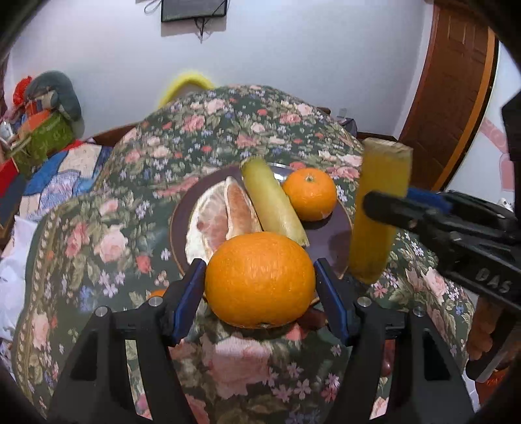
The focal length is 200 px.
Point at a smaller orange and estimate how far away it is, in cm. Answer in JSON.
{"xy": [309, 194], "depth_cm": 19.8}
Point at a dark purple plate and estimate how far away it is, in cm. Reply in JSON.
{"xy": [329, 235], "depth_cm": 21.0}
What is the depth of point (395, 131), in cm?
178.5
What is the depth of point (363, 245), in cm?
13.5
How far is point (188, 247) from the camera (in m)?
0.171
